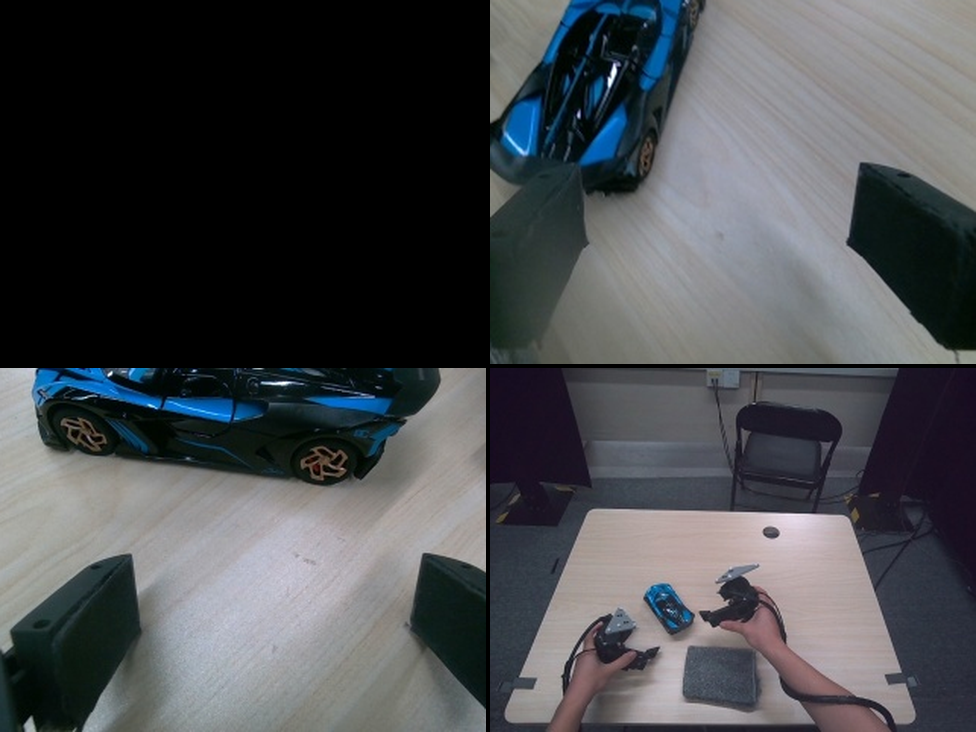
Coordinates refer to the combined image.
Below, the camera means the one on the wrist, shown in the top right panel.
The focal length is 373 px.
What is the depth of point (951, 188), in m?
0.150
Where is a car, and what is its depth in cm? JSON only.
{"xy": [600, 78], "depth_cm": 16.2}
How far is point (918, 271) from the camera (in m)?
0.076
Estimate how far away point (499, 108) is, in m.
0.200
